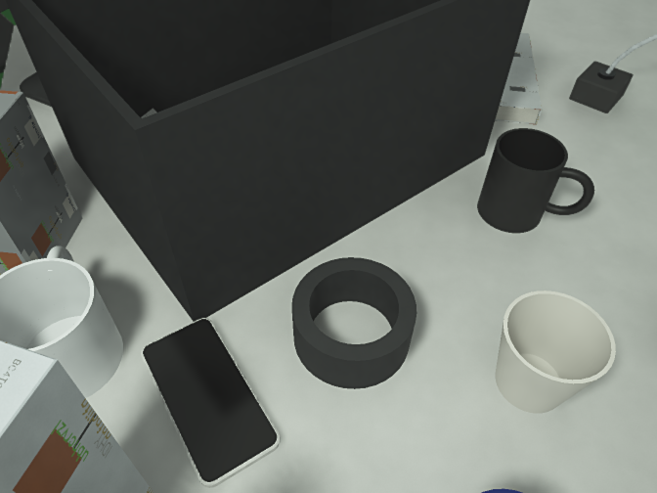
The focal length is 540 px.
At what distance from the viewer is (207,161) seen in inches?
15.37

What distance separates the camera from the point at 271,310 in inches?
20.22

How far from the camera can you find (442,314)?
51.4 centimetres

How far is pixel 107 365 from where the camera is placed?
17.83 inches

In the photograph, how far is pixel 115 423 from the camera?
0.439 m

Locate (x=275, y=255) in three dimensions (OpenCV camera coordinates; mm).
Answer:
(-51, 9, 516)

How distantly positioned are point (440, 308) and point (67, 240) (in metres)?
0.386

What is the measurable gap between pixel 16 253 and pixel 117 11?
0.910 ft

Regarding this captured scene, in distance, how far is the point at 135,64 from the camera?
0.623 metres

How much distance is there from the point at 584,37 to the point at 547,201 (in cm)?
44.7

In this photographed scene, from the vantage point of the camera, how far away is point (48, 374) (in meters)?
0.232

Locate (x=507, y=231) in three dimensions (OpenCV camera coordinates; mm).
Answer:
(191, -16, 583)

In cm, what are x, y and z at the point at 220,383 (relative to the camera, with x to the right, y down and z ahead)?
(-9.1, 11.5, 45.4)

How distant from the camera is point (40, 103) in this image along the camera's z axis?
0.729 metres

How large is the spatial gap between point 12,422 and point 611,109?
76.2 cm

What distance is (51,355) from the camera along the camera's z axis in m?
0.397

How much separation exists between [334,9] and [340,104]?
375 mm
